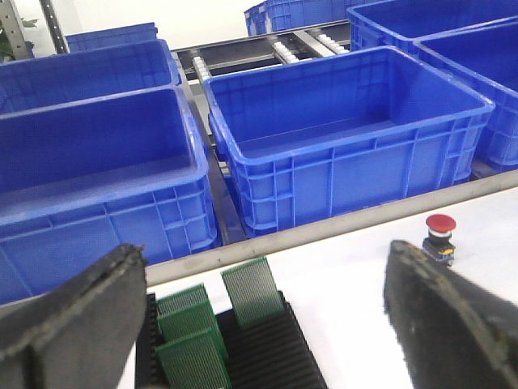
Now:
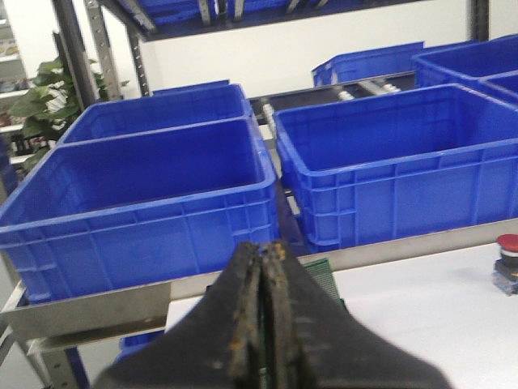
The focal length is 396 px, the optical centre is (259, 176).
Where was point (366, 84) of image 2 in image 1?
[300, 35]
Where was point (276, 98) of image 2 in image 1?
[207, 49]
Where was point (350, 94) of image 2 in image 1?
[285, 46]
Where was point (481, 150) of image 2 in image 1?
[414, 129]
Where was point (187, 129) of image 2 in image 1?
[106, 101]
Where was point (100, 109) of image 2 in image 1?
[1, 70]
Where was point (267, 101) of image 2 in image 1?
[197, 53]
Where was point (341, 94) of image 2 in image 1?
[276, 45]
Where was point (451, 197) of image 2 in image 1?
[385, 174]
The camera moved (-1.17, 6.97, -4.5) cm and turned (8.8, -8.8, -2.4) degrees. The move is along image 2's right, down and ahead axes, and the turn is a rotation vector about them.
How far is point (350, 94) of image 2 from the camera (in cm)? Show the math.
Match in image 1: (285, 46)
Lens distortion: small
Without the rotation = (285, 46) rotated by (-8.8, 8.8, 2.4) degrees = (349, 111)
Disparity in y = 111 - 94 = 17 px
Pixels from centre = 111 - 176 = -65 px
Depth = (focal length * move down - pixels from centre * move ahead) / disparity = (396 * 6.97 - (-65) * (-4.5)) / 17 = (2760.12 - 292.5) / 17 = 2467.62 / 17 = 145.2 cm
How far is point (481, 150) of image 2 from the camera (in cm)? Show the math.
Match in image 1: (414, 129)
Lens distortion: small
Without the rotation = (414, 129) rotated by (-8.8, 8.8, 2.4) degrees = (489, 197)
Disparity in y = 197 - 150 = 47 px
Pixels from centre = 197 - 176 = 21 px
Depth = (focal length * move down - pixels from centre * move ahead) / disparity = (396 * 6.97 - 21 * (-4.5)) / 47 = (2760.12 - (-94.5)) / 47 = 2854.62 / 47 = 60.7 cm
